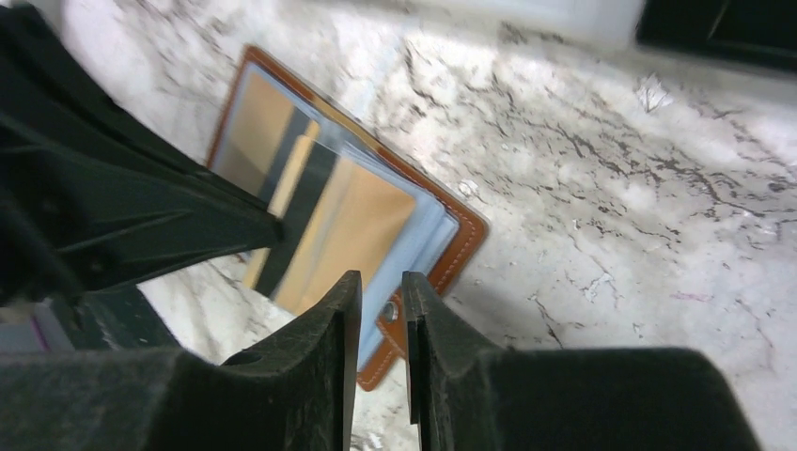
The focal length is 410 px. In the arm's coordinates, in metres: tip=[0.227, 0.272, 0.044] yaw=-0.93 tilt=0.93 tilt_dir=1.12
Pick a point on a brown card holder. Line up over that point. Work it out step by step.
Brown card holder: pixel (472, 234)
Going straight down, the gripper lands at: (423, 265)
Offset right in the image ≈ 0.023 m
Offset up in the image ≈ 0.015 m
Image right, in the arm's axes = (cos(yaw), sin(yaw)) = (cos(-0.93), sin(-0.93)) = (0.598, -0.802)
Image up, in the arm's axes = (-sin(yaw), cos(yaw)) = (0.802, 0.598)
Move = offset right * image right + offset up * image up = 0.023 * (0.598, -0.802) + 0.015 * (0.802, 0.598) = (0.026, -0.009) m
Target = tip + move = (0.227, 0.272) + (0.026, -0.009) = (0.253, 0.263) m
Distance to move = sqrt(0.026^2 + (-0.009)^2) = 0.028 m
Lined up to begin with (within 0.02 m)? 0.028 >= 0.02, so no
